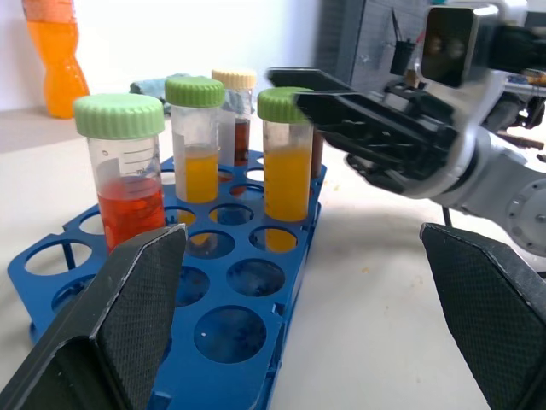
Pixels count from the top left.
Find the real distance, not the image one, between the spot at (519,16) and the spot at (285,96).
12.5 centimeters

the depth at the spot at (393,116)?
16.8 centimeters

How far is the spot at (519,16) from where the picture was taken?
16.8 centimeters

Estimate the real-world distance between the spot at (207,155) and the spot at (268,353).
13.1 centimeters

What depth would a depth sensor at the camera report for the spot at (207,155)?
21.5 centimeters

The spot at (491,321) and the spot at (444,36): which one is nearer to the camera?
the spot at (491,321)

